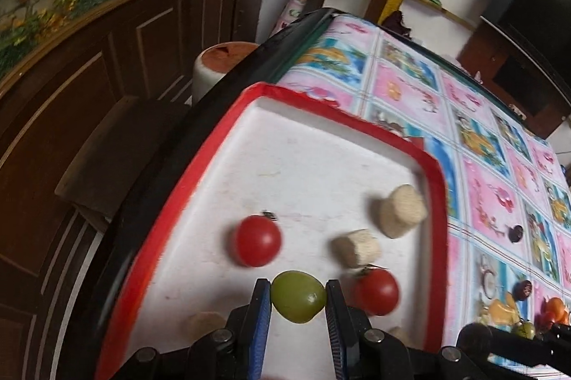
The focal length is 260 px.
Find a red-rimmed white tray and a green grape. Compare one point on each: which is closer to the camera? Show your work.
Red-rimmed white tray: pixel (301, 155), depth: about 22.0 cm
Green grape: pixel (299, 300), depth: about 11.1 cm
Depths: 11.1 < 22.0
Answer: green grape
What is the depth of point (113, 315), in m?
0.108
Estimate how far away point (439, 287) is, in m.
0.173
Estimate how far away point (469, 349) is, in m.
0.123
